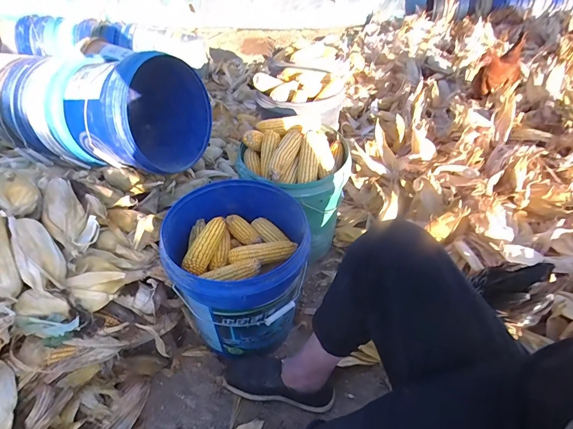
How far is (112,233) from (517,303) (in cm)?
78.5

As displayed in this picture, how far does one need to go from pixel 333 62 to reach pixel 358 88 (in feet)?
1.210

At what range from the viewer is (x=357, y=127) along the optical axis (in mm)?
1709

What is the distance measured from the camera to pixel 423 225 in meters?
1.102

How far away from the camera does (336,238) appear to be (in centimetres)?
107.9

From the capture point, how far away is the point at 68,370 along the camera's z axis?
638mm

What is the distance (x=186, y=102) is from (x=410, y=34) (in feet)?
6.105

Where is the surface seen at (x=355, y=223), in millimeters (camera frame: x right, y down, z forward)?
(229, 30, 1122)

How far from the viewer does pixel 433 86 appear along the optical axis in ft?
5.519

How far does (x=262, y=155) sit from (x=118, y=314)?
20.54 inches

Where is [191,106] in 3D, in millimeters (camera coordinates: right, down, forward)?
(-300, -342, 1067)

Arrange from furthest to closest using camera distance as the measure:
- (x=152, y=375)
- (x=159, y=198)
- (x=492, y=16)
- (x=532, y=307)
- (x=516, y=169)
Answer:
(x=492, y=16), (x=516, y=169), (x=159, y=198), (x=152, y=375), (x=532, y=307)

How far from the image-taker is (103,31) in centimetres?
214.1

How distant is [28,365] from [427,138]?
4.249 feet

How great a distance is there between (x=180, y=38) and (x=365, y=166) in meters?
1.674

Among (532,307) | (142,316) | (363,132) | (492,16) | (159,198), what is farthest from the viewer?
(492,16)

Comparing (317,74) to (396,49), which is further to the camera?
(396,49)

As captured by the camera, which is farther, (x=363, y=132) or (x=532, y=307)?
(x=363, y=132)

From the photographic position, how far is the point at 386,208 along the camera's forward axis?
1.145 metres

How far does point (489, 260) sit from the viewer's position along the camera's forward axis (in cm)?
100.8

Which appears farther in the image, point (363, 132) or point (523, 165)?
point (363, 132)

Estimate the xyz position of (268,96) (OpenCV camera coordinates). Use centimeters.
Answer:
(-6.1, -40.1, 115.2)

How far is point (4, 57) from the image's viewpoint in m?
1.208
